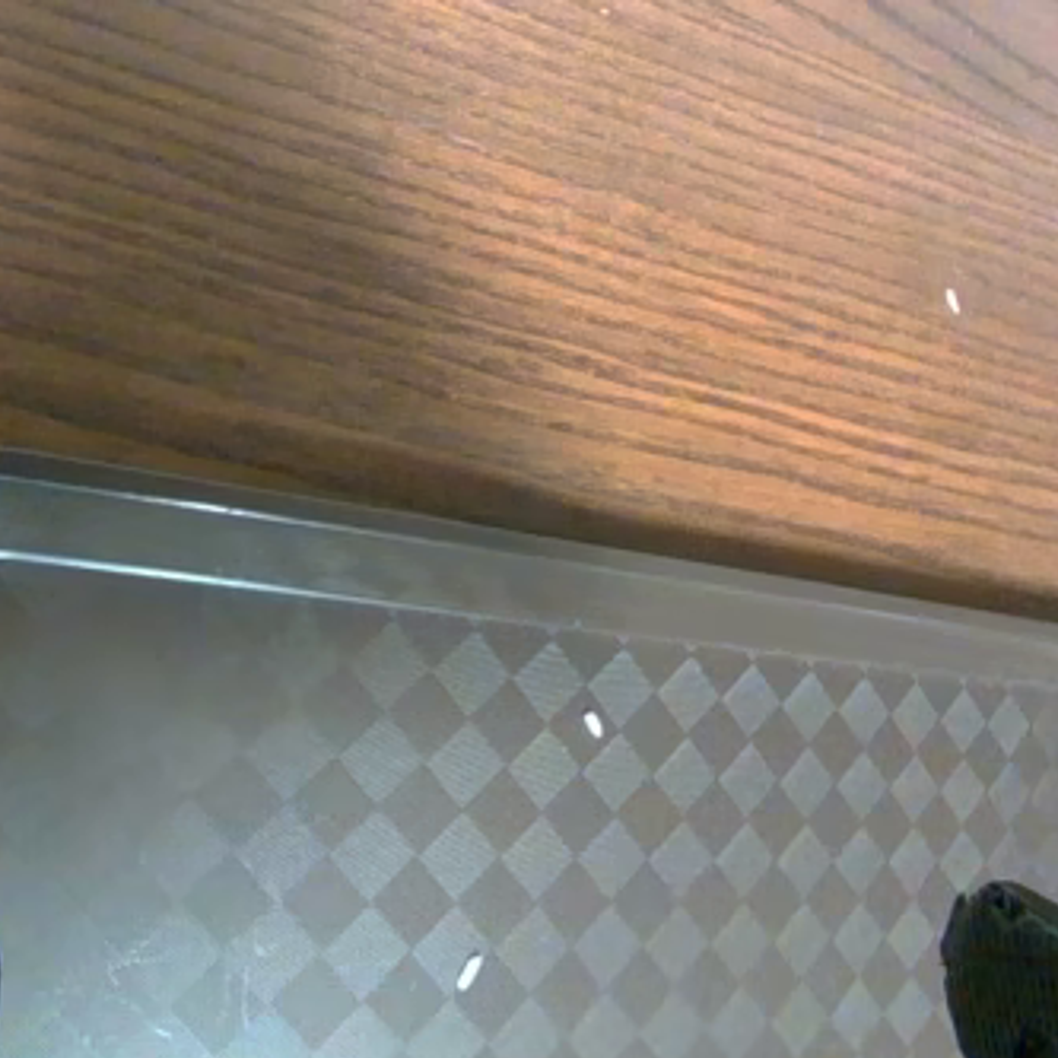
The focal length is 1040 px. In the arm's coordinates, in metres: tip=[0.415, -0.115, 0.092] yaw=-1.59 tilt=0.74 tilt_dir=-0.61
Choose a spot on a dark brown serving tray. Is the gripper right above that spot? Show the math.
Dark brown serving tray: at (395, 859)
Where the gripper would land: (208, 827)
Error right in the image: about 0.035 m
Error up in the image: about -0.007 m
Image right, in the arm's axes = (cos(yaw), sin(yaw)) = (cos(-1.59), sin(-1.59)) = (-0.019, -1.000)
Image up, in the arm's axes = (-sin(yaw), cos(yaw)) = (1.000, -0.019)
Move = error right * image right + error up * image up = 0.035 * (-0.019, -1.000) + (-0.007) * (1.000, -0.019) = (-0.008, -0.035) m
Target = tip + move = (0.415, -0.115) + (-0.008, -0.035) = (0.407, -0.150) m
Distance to move = sqrt((-0.008)^2 + (-0.035)^2) = 0.036 m
Lined up (within 0.02 m)? 0.036 >= 0.02, so no
